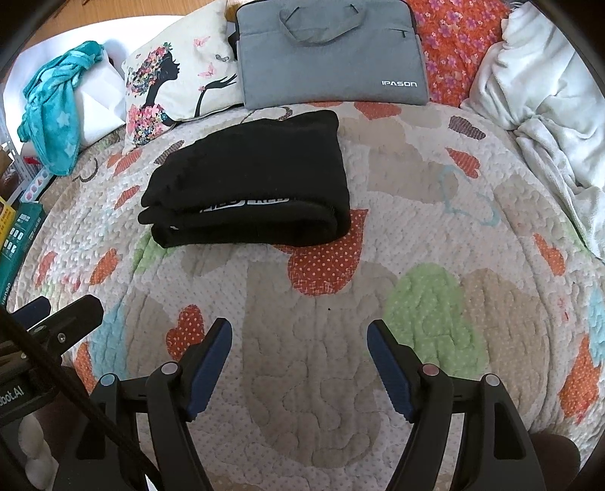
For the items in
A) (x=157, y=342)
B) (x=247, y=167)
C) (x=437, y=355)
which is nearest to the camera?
(x=437, y=355)

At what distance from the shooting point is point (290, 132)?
220 millimetres

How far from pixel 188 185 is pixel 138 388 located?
175 millimetres

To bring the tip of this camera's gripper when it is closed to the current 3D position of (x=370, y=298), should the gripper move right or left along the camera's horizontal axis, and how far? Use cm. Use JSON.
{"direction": "right", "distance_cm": 4.8}

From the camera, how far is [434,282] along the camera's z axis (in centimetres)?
15.3

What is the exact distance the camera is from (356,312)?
0.150 metres

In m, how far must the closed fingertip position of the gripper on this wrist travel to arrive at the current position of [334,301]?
0.037

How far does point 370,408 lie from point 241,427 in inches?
3.21

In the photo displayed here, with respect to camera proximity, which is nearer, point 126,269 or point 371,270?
point 371,270

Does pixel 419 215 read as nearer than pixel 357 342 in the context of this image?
No

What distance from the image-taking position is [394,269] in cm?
16.5

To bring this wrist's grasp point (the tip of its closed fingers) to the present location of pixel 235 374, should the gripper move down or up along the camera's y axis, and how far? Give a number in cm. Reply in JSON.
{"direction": "down", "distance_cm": 3.9}

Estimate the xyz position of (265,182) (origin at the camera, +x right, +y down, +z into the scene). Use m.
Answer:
(-0.026, -0.060, 0.170)

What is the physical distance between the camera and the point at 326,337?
0.144m

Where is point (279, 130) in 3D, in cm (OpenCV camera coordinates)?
(-2.1, -14.2, 22.5)

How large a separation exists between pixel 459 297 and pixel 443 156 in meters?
0.209

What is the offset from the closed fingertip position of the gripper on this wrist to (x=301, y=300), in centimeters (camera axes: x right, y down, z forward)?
(0.0, -0.8, 3.1)

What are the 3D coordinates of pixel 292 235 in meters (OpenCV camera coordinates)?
(-0.005, -0.019, 0.179)

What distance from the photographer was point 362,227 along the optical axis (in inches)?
7.52

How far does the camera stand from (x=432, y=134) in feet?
0.896

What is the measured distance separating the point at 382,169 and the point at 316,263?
0.467 ft

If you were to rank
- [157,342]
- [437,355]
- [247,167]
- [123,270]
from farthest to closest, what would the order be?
[123,270] → [247,167] → [157,342] → [437,355]

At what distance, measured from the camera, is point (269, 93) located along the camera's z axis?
0.373m

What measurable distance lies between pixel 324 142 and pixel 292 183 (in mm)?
78

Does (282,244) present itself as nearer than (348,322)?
No

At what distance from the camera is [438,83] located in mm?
364

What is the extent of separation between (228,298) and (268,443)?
4.28 inches
